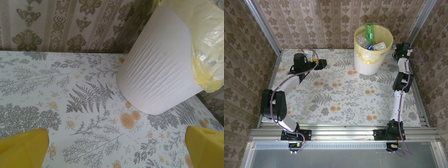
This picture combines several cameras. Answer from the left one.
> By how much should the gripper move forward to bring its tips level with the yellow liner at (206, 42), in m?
Roughly 0.176 m ahead of the tips.
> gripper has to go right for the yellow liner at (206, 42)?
yes
